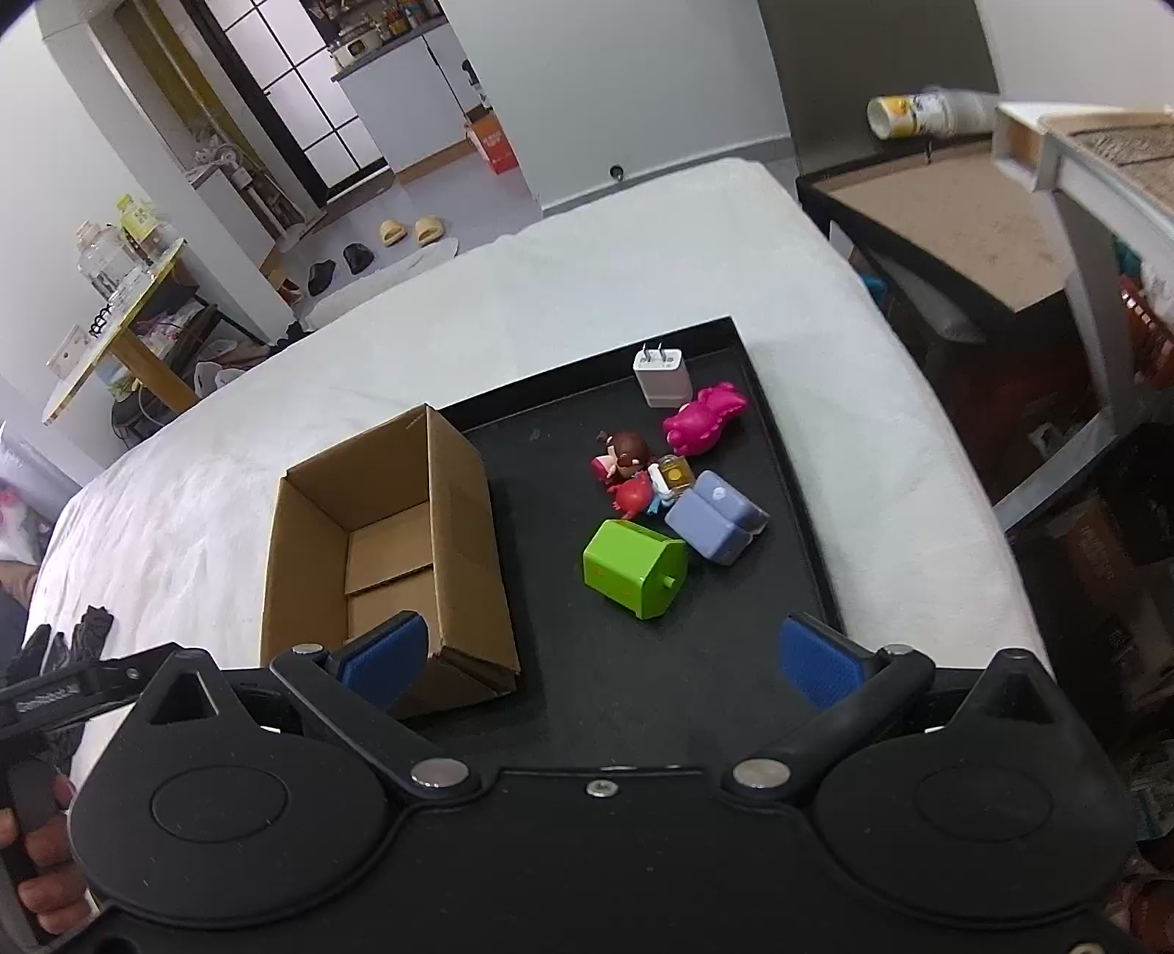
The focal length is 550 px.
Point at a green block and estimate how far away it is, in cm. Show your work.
Position in the image: (632, 569)
Edges: (613, 602), (654, 531)
Span in pixels = √((654 − 613)² + (602 − 531)²) = 82 px
Real span ≈ 5.0 cm
Distance = focal length × real span ÷ span in pixels = 550 × 5.0 ÷ 82 = 33.5 cm
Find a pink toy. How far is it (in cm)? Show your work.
Position in the image: (704, 420)
Edges: (670, 448), (739, 391)
Span in pixels = √((739 − 670)² + (448 − 391)²) = 89 px
Real span ≈ 6.4 cm
Distance = focal length × real span ÷ span in pixels = 550 × 6.4 ÷ 89 = 39.6 cm
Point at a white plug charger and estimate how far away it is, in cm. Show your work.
Position in the image: (662, 376)
Edges: (640, 385), (687, 369)
Span in pixels = √((687 − 640)² + (385 − 369)²) = 50 px
Real span ≈ 3.8 cm
Distance = focal length × real span ÷ span in pixels = 550 × 3.8 ÷ 50 = 41.8 cm
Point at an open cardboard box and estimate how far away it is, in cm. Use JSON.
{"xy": [456, 514], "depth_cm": 33.5}
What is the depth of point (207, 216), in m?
1.375
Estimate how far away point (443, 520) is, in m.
0.317
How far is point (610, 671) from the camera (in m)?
0.325
